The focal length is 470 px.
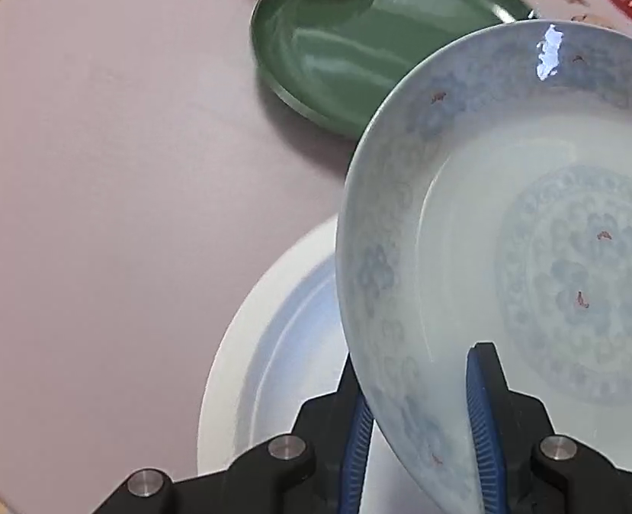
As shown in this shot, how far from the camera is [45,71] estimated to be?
0.812ft

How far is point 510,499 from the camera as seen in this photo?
0.06 m

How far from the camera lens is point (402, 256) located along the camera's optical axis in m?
0.12

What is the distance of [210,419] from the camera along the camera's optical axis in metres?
0.16

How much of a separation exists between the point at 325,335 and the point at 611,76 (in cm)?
14.7

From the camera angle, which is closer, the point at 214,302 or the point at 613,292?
the point at 613,292

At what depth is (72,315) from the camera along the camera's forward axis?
0.625 ft

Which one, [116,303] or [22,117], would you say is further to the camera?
[22,117]

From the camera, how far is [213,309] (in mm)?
192

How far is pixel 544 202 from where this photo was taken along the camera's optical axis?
132 millimetres

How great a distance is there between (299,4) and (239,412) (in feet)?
0.73

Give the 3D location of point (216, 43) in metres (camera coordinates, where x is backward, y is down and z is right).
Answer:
(-0.250, -0.121, -0.062)

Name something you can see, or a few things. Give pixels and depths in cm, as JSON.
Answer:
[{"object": "worktop", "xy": [60, 121], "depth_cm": 23.1}, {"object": "white plate", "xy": [281, 335], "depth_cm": 17.4}, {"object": "blue patterned plate", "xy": [579, 258], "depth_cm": 12.7}, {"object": "green plate", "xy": [373, 30], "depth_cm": 24.7}]

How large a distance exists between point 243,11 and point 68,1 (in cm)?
14.7

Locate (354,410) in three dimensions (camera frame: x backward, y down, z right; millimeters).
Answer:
(-90, 31, 7)

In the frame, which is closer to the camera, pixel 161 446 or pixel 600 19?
pixel 161 446

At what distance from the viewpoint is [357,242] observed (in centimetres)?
11.2

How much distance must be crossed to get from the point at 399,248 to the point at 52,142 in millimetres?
208
